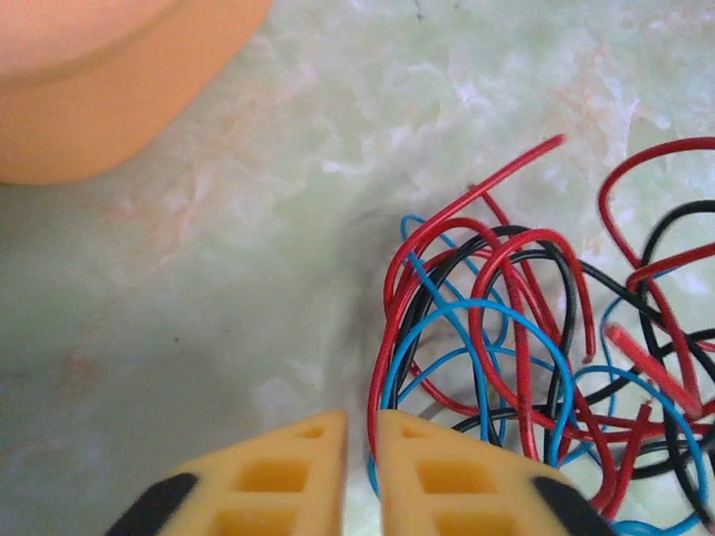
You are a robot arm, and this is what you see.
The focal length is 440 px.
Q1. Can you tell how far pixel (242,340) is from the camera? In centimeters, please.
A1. around 14 centimeters

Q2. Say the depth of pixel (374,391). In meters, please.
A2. around 0.13 meters

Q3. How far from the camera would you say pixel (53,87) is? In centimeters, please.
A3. around 9 centimeters

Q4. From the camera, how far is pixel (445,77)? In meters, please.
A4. around 0.20 meters

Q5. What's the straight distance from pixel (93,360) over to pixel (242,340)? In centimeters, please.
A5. around 4 centimeters

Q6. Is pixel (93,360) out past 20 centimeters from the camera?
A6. no

